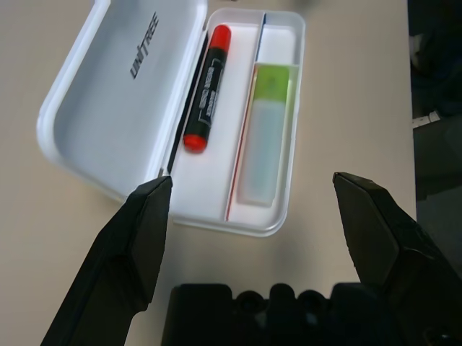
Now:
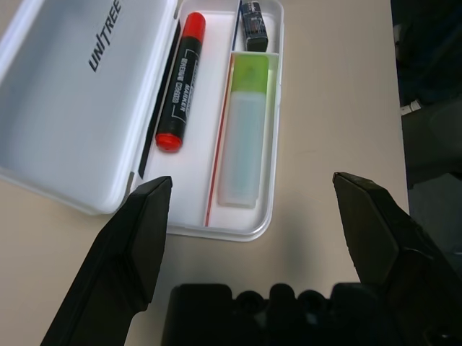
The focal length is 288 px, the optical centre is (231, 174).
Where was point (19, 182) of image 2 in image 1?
[73, 172]
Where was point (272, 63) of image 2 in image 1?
[292, 73]
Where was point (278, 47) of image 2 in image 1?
[298, 59]
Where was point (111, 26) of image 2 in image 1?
[149, 38]
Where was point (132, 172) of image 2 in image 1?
[161, 168]
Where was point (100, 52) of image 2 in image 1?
[140, 62]
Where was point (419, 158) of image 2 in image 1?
[432, 168]
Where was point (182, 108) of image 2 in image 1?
[207, 113]
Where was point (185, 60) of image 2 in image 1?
[211, 68]
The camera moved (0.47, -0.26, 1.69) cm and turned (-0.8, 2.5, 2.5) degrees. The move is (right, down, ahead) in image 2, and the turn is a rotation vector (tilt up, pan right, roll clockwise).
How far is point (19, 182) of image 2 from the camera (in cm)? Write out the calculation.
Same point in image 1: (73, 172)
Lens distortion: small
Corrected for the turn = (73, 172) rotated by (0.8, -2.5, -2.5) degrees = (56, 175)
Parallax in x = 56 - 19 = 37 px
Pixels from centre = 56 - 231 = -175 px
Depth = (focal length * move right - pixels from centre * move ahead) / parallax = (288 * 0.47 - (-175) * 1.69) / 37 = (135.36 - (-295.75)) / 37 = 431.11 / 37 = 11.7 cm
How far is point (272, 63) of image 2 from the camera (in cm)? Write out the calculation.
Same point in image 1: (292, 73)
Lens distortion: small
Corrected for the turn = (292, 73) rotated by (0.8, -2.5, -2.5) degrees = (275, 67)
Parallax in y = 67 - 63 = 4 px, too small to triangulate
Estimated depth ≈ 21.2 cm
